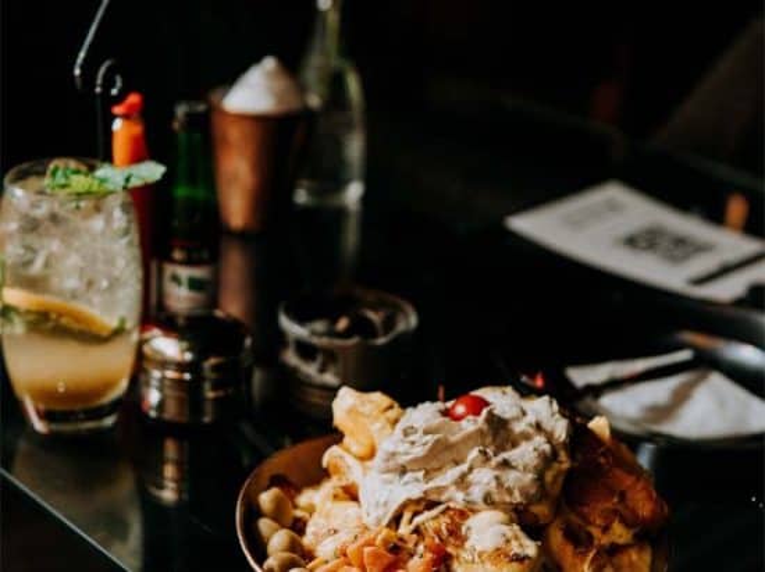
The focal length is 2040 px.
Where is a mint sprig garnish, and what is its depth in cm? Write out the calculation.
Pixel: (102, 177)
Edge pixels: (45, 181), (163, 174)
Apparent size = √((163 - 45)² + (181 - 174)²) = 118 px
Physical size ≈ 6.5 cm
Depth = focal length × physical size / apparent size = 2040 × 6.5 / 118 = 112.4 cm
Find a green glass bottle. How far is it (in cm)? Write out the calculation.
Pixel: (192, 219)
Edge pixels: (189, 313), (195, 102)
Apparent size = √((195 - 189)² + (313 - 102)²) = 211 px
Physical size ≈ 12.8 cm
Depth = focal length × physical size / apparent size = 2040 × 12.8 / 211 = 123.8 cm
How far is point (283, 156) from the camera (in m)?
1.394
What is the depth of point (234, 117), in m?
1.372
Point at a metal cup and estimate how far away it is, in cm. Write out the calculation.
Pixel: (253, 164)
Edge pixels: (227, 88), (255, 231)
Apparent size = √((255 - 227)² + (231 - 88)²) = 146 px
Physical size ≈ 10.0 cm
Depth = focal length × physical size / apparent size = 2040 × 10.0 / 146 = 139.7 cm
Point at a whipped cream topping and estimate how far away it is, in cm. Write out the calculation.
Pixel: (468, 457)
Edge pixels: (359, 487), (568, 429)
Apparent size = √((568 - 359)² + (487 - 429)²) = 217 px
Physical size ≈ 10.7 cm
Depth = focal length × physical size / apparent size = 2040 × 10.7 / 217 = 100.6 cm
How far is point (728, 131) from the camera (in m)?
1.844
